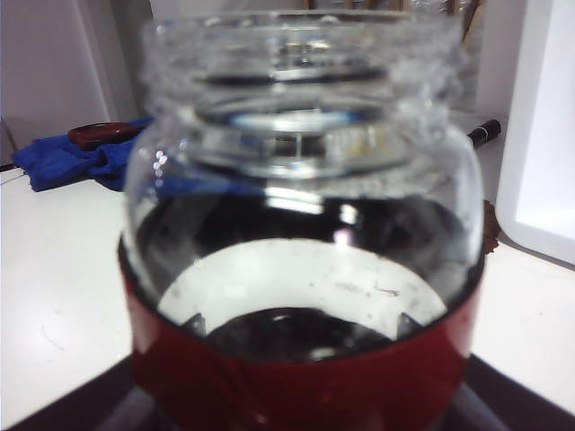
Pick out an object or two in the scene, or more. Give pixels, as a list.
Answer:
- bottle [305,233]

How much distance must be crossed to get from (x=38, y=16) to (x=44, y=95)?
498 millimetres

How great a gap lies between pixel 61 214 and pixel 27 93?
117.51 inches

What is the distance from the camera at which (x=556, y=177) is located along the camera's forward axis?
0.214 meters

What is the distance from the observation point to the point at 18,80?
2661 millimetres

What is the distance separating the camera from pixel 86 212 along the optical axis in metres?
0.327

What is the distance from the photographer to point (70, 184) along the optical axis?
0.385 m

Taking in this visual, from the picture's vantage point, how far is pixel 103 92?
3057 millimetres

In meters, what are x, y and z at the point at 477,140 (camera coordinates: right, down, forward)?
(0.174, -0.070, 0.386)

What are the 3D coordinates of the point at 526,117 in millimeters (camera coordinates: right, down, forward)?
(113, -47, 198)

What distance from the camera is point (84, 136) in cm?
42.4

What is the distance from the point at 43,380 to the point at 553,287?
0.793ft

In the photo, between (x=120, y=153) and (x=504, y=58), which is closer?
(x=120, y=153)

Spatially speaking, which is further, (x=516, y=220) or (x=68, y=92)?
(x=68, y=92)

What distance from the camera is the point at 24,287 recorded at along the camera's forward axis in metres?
0.240

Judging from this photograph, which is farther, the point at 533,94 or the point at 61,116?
the point at 61,116

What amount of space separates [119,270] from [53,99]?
10.287 ft

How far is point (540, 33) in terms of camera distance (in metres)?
0.181
